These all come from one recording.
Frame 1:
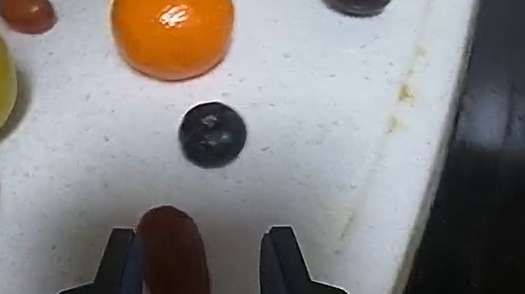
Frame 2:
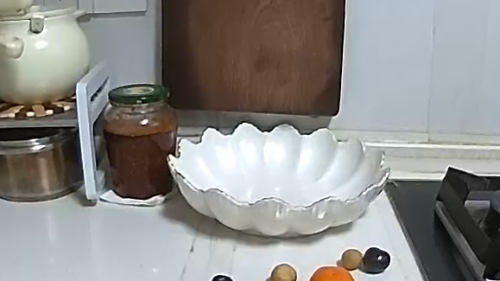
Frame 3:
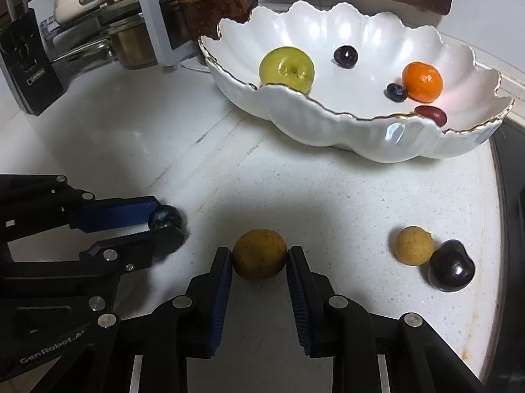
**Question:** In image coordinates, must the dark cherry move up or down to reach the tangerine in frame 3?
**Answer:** up

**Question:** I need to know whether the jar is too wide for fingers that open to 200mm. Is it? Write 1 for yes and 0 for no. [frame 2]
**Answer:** 0

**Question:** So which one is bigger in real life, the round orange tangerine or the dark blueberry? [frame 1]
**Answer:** round orange tangerine

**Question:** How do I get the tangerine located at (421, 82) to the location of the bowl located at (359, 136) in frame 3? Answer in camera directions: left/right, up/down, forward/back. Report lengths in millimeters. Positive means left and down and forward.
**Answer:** 104, 74, -68

